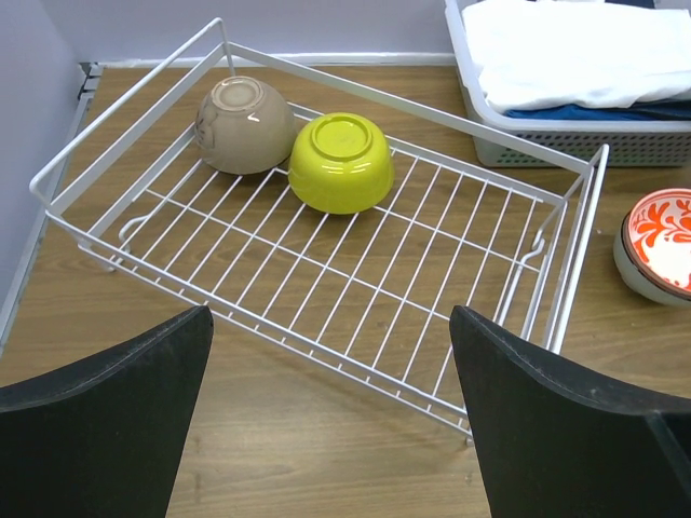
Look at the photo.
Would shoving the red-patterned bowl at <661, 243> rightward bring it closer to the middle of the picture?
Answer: No.
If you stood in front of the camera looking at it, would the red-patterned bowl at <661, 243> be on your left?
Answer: Yes.
